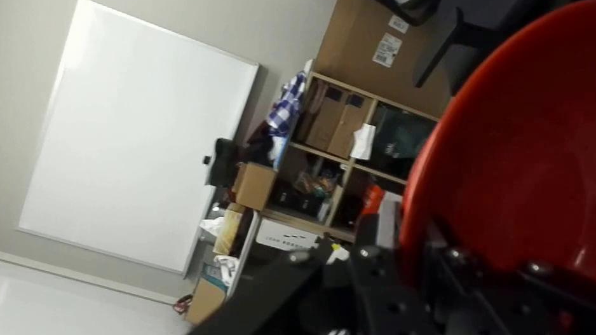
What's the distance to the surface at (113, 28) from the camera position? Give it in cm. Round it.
287
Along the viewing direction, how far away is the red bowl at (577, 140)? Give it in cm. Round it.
19
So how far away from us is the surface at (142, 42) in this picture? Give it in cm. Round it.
290
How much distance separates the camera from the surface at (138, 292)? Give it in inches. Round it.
128
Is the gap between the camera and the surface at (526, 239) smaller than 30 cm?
Yes
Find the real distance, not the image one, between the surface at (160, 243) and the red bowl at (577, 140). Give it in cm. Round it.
321
